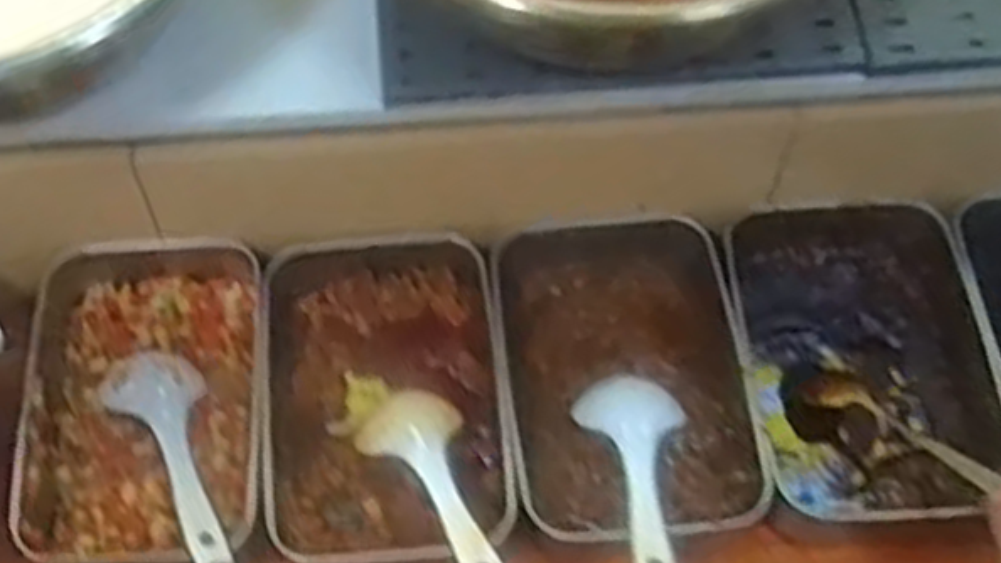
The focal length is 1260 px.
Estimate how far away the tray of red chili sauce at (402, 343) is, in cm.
81.7
